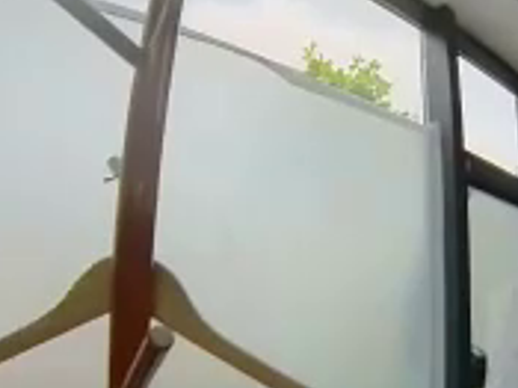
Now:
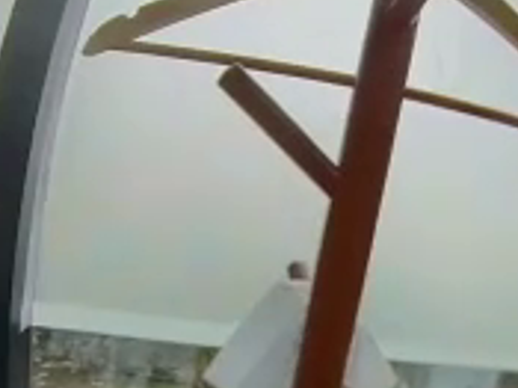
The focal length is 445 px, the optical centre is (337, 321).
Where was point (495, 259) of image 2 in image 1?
[305, 379]
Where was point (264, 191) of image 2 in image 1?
[77, 369]
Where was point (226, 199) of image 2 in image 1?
[41, 384]
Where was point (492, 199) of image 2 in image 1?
[293, 328]
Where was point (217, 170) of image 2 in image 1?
[28, 358]
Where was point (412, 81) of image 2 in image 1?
[202, 237]
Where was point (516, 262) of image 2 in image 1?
[325, 376]
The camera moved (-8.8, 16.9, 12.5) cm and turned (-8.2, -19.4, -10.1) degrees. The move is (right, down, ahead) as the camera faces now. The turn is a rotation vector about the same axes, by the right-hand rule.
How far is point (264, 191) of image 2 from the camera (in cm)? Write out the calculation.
In image 1: (77, 369)
Lens distortion: too large to triangulate
Estimated depth ≈ 91.9 cm
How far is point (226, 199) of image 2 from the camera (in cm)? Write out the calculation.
In image 1: (41, 384)
Lens distortion: too large to triangulate
Estimated depth ≈ 89.9 cm
